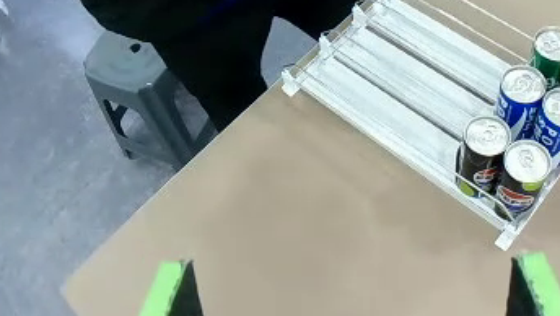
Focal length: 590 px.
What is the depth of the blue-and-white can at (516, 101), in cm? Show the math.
Actual span ~ 4.9 cm
Edges: (498, 95), (540, 109)
Apparent span = sqrt((540 - 498)**2 + (109 - 95)**2) = 44 px
Distance = focal length * actual span / apparent span = 590 * 4.9 / 44 = 65.7 cm
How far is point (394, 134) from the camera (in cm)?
76.6
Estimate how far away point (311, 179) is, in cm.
74.3
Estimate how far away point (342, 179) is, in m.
0.740
